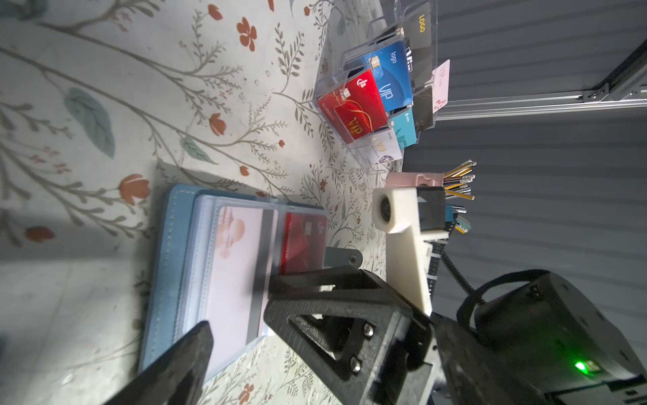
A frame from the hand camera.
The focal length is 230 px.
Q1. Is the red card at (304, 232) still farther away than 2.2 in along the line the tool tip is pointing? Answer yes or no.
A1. Yes.

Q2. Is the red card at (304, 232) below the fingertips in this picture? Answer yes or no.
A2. No.

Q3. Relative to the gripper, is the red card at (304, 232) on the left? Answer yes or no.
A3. Yes.

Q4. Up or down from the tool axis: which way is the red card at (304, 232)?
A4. Down.

